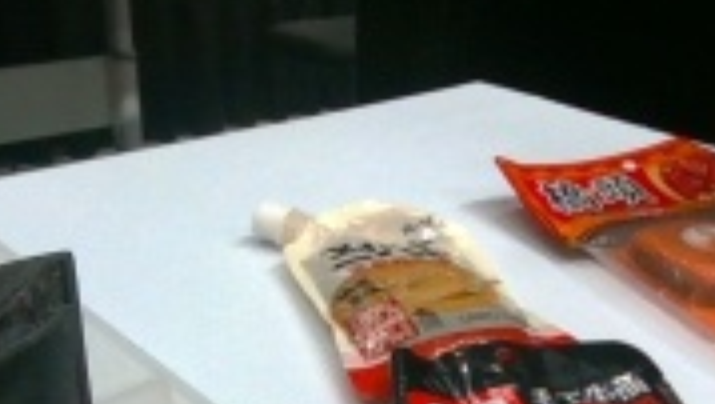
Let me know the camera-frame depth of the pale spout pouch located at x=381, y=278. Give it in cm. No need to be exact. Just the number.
36
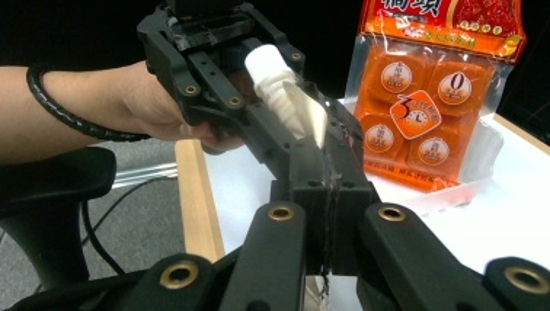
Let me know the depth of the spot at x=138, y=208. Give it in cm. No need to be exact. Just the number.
127
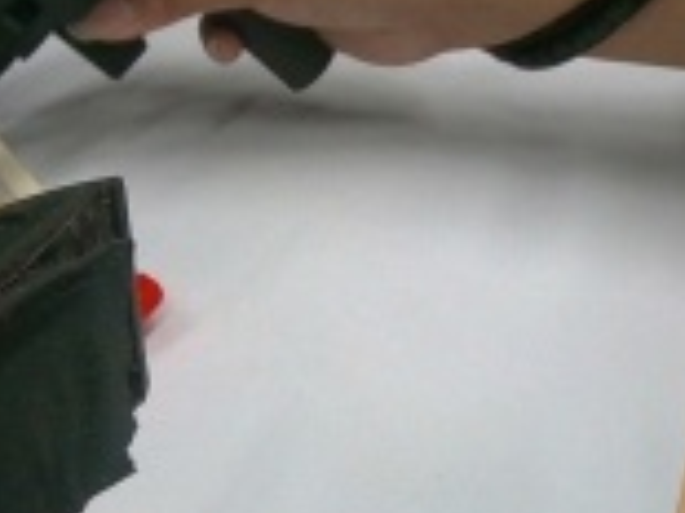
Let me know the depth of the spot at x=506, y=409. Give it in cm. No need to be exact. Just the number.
26
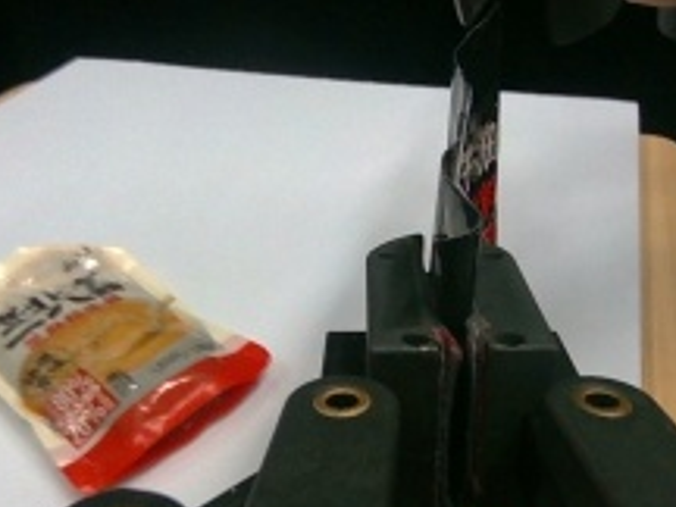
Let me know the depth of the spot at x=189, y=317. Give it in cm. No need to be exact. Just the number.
32
